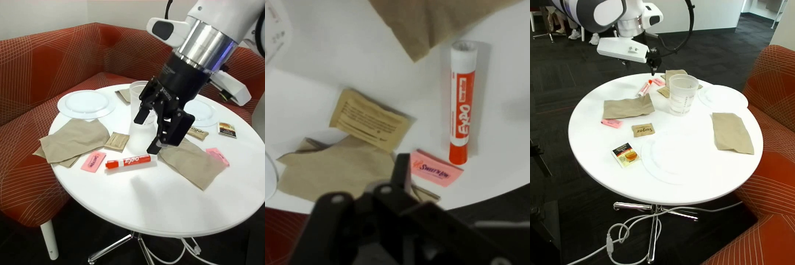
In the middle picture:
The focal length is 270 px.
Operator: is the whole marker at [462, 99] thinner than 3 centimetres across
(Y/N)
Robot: Y
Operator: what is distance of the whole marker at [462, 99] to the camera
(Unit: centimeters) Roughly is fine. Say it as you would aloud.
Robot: twenty-one centimetres
